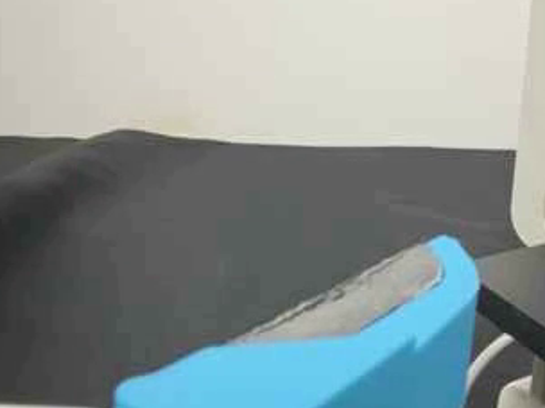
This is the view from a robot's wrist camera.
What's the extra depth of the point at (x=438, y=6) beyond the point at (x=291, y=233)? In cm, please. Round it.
approx. 18 cm
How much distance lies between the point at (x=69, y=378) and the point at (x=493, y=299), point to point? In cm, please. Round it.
approx. 40 cm
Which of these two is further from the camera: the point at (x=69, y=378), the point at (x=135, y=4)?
the point at (x=135, y=4)
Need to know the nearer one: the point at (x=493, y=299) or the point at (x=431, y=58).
the point at (x=493, y=299)
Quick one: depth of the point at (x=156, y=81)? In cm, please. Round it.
approx. 112 cm
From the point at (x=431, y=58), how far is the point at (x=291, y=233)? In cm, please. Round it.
approx. 36 cm
